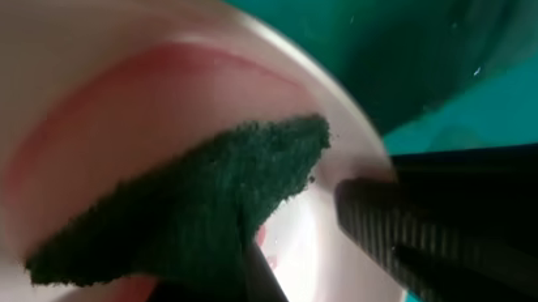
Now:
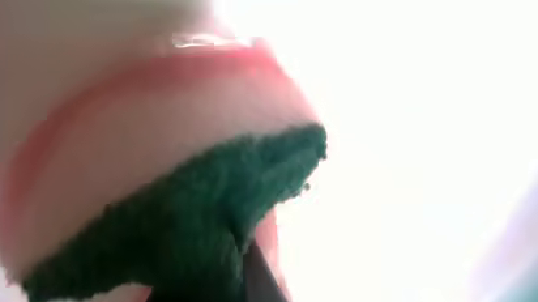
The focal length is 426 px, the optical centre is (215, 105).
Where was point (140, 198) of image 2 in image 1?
moved
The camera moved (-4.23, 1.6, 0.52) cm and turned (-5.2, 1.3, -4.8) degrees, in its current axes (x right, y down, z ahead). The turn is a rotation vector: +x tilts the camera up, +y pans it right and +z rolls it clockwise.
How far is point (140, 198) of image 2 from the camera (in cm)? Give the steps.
Match in image 1: it moved, so can't triangulate
Depth ≈ 7.5 cm
